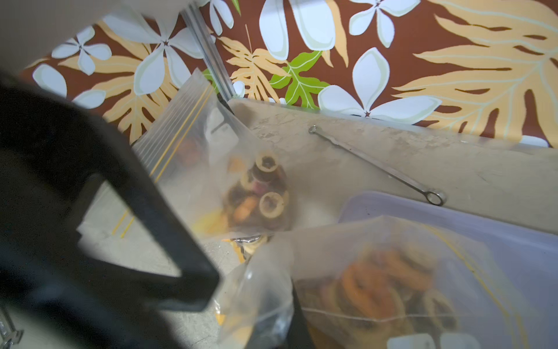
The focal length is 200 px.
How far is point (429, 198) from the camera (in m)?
0.230
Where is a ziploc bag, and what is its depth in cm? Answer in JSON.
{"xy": [200, 137], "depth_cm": 21.4}
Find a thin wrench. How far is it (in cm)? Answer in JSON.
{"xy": [434, 195], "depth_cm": 22.6}
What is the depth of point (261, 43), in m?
0.464
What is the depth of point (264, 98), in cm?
59.0
